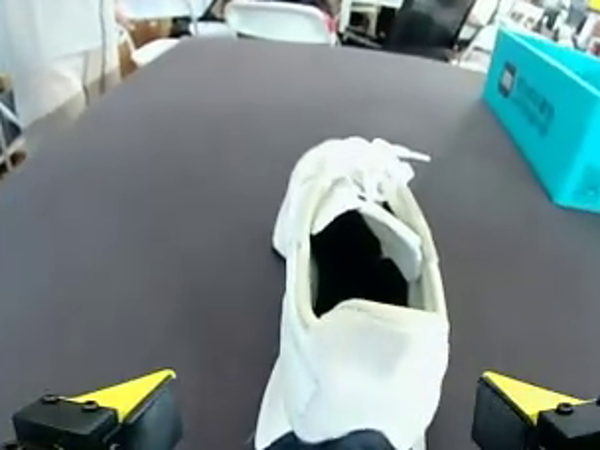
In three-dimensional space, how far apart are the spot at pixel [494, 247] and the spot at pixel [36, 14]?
100.9 centimetres
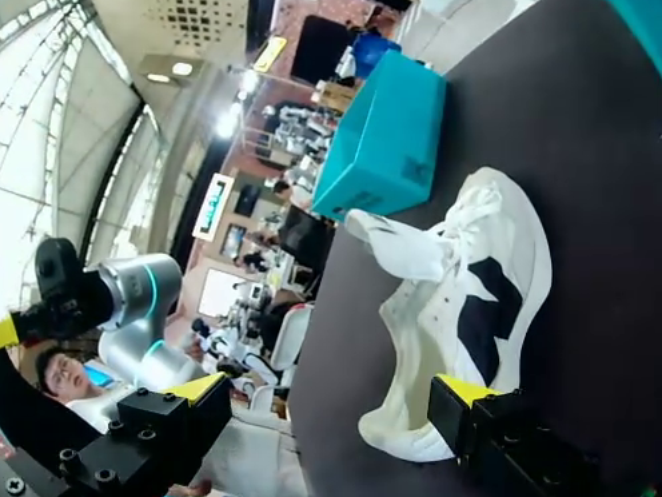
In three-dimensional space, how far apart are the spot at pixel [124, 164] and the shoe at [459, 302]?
720.5 centimetres
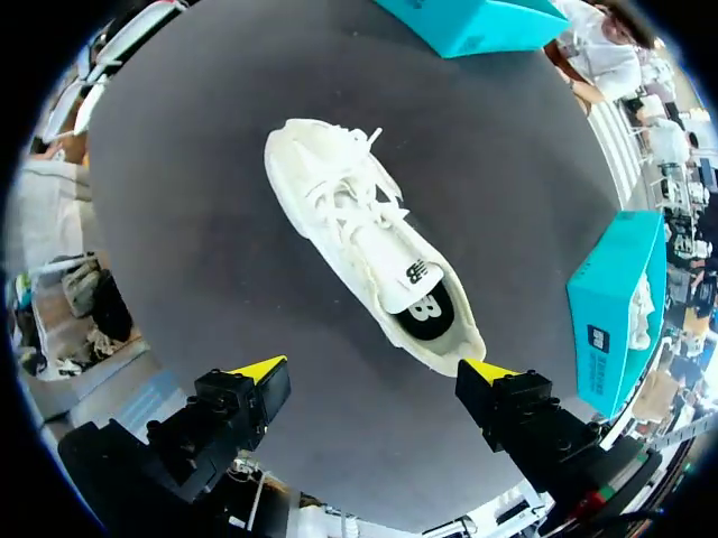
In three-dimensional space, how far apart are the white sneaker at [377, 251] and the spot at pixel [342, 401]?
23.3 centimetres
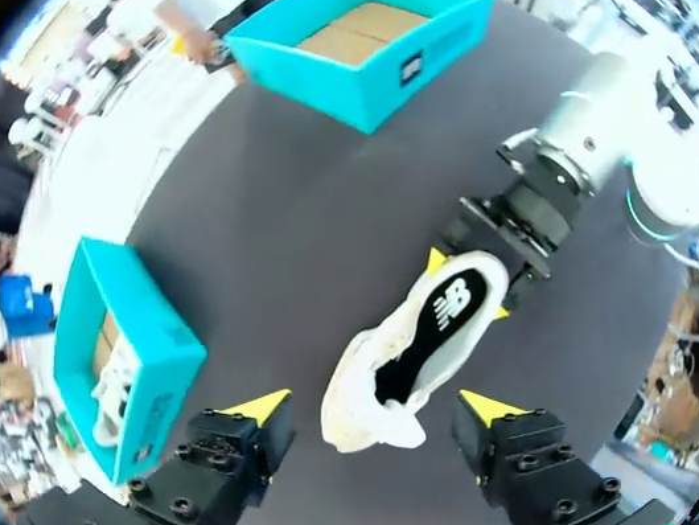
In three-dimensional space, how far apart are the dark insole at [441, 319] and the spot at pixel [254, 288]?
26.0 centimetres
